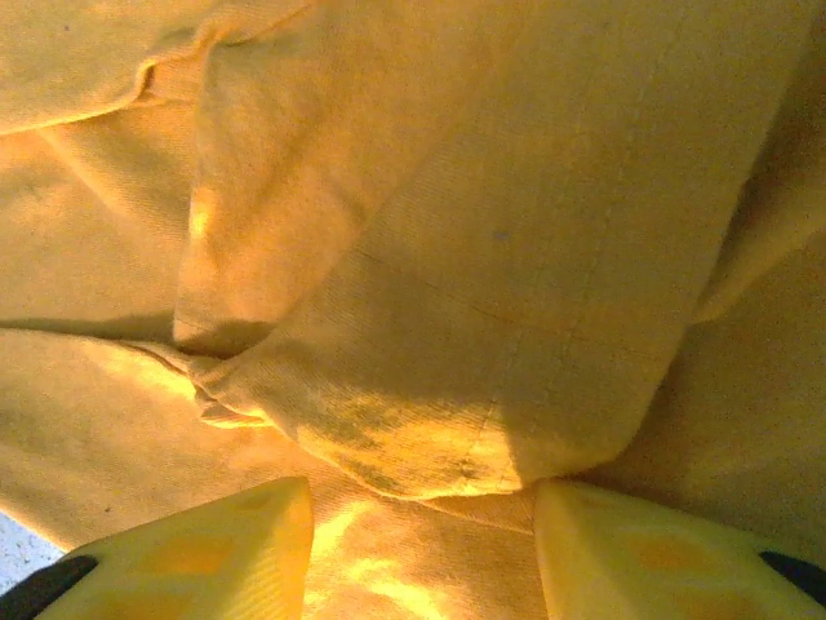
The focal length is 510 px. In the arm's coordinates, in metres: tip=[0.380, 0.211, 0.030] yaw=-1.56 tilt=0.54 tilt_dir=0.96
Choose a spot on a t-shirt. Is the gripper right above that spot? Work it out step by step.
T-shirt: pixel (516, 258)
Where the gripper would land: (427, 497)
Error right in the image ≈ 0.014 m
Error up in the image ≈ 0.045 m
Image right, in the arm's axes = (cos(yaw), sin(yaw)) = (cos(-1.56), sin(-1.56)) = (0.011, -1.000)
Image up, in the arm's axes = (-sin(yaw), cos(yaw)) = (1.000, 0.011)
Move = error right × image right + error up × image up = 0.014 × (0.011, -1.000) + 0.045 × (1.000, 0.011) = (0.045, -0.014) m
Goal = tip + move = (0.380, 0.211) + (0.045, -0.014) = (0.425, 0.197) m
Distance to move = √(0.045² + (-0.014)²) = 0.047 m
Lined up (within 0.02 m)? 0.047 ≥ 0.02, so no
